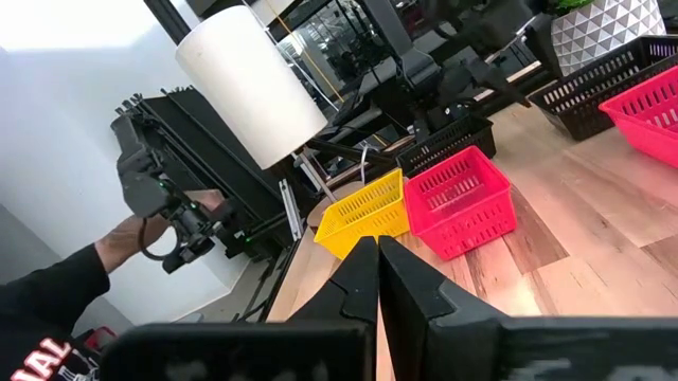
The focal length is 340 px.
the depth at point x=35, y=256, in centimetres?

274cm

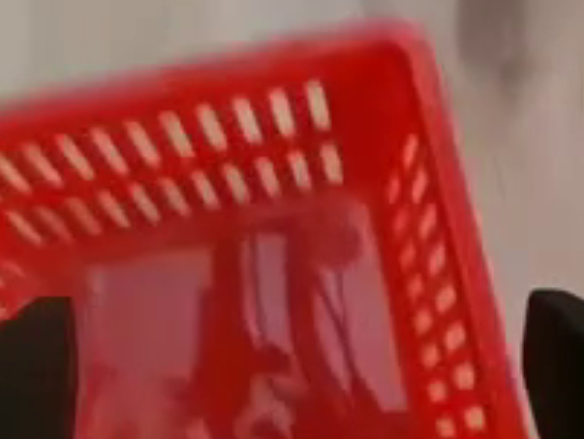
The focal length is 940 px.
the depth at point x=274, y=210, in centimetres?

22cm

